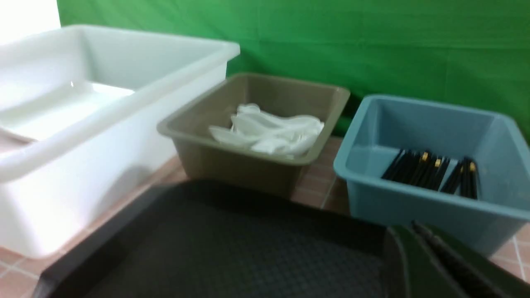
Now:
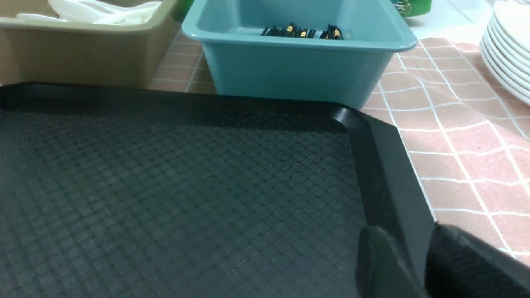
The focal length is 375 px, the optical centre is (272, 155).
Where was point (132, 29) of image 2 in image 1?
[295, 160]
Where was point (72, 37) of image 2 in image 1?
[250, 158]
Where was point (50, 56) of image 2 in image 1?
[230, 166]
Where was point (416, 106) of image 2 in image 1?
out of view
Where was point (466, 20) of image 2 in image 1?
out of view
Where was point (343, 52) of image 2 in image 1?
[476, 209]
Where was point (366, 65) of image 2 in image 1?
[497, 221]
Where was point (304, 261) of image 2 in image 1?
out of view
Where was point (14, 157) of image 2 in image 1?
[192, 243]
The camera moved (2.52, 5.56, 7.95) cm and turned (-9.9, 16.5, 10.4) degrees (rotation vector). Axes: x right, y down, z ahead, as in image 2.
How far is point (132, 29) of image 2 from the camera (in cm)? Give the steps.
Match in image 1: (295, 160)
Lens distortion: small
With the camera's turn undone = (295, 160) rotated by (9.9, -16.5, -10.4) degrees = (180, 100)
Shift in y = 100 - 29 = 71 px
Pixels from centre = 100 - 155 = -55 px
Depth = (focal length × move down - pixels from centre × move ahead) / shift = (375 × 5.56 - (-55) × 7.95) / 71 = (2085 - (-437.25)) / 71 = 2522.25 / 71 = 35.5 cm
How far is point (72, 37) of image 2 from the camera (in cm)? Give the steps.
Match in image 1: (250, 158)
Lens distortion: small
With the camera's turn undone = (250, 158) rotated by (9.9, -16.5, -10.4) degrees = (131, 105)
Shift in y = 105 - 37 = 68 px
Pixels from centre = 105 - 155 = -50 px
Depth = (focal length × move down - pixels from centre × move ahead) / shift = (375 × 5.56 - (-50) × 7.95) / 68 = (2085 - (-397.5)) / 68 = 2482.5 / 68 = 36.5 cm
